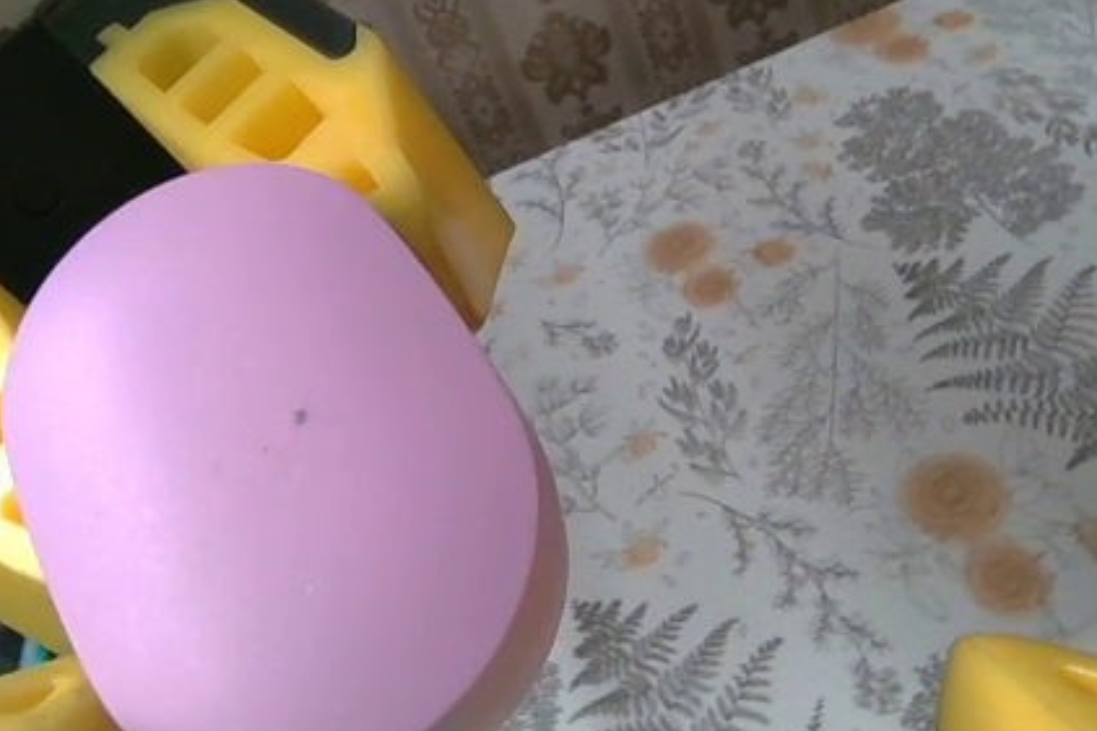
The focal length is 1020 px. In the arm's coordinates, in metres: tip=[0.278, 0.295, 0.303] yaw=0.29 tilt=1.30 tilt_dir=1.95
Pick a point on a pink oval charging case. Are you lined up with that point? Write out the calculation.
Pink oval charging case: at (292, 513)
Where the gripper would land if lowered straight down: (558, 690)
Error right in the image ≈ -0.010 m
Error up in the image ≈ 0.000 m
Image right, in the arm's axes = (cos(yaw), sin(yaw)) = (cos(0.29), sin(0.29)) = (0.958, 0.286)
Image up, in the arm's axes = (-sin(yaw), cos(yaw)) = (-0.286, 0.958)
Move = error right × image right + error up × image up = -0.010 × (0.958, 0.286) + 0.000 × (-0.286, 0.958) = (-0.010, -0.003) m
Goal = tip + move = (0.278, 0.295) + (-0.010, -0.003) = (0.268, 0.292) m
Length of the move = √((-0.010)² + (-0.003)²) = 0.010 m
Lined up (within 0.02 m)? 0.010 < 0.02, so yes
